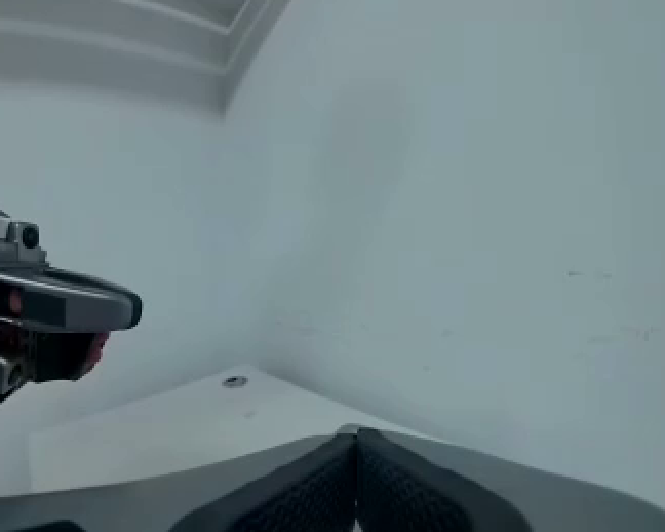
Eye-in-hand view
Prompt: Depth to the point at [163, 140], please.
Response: 896 millimetres

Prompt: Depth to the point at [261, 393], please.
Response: 742 millimetres

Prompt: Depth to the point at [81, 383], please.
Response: 725 millimetres

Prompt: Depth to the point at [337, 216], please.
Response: 720 millimetres

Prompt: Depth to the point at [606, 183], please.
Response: 363 millimetres

